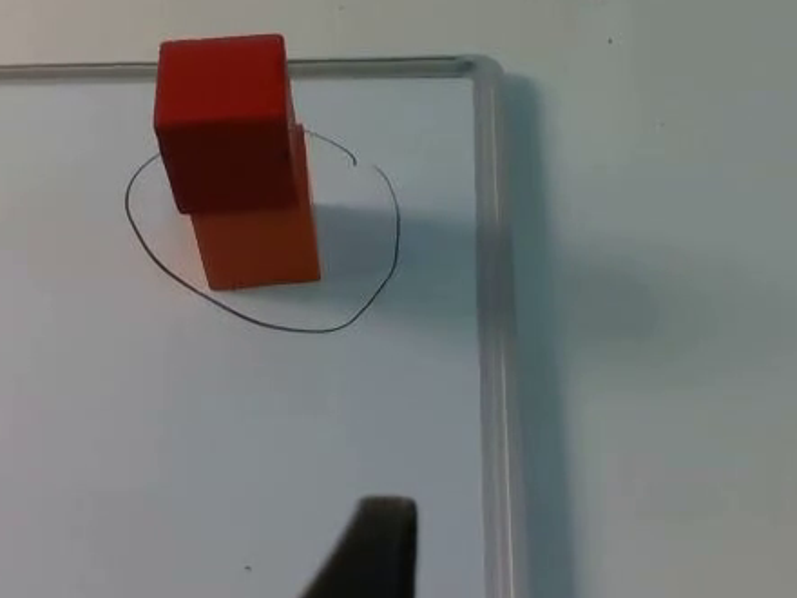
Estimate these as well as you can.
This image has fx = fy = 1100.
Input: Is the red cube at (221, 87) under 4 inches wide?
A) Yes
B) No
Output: A)
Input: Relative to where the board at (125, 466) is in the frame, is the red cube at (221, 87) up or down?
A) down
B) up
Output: B)
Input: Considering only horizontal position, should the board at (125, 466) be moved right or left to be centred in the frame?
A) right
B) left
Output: A)
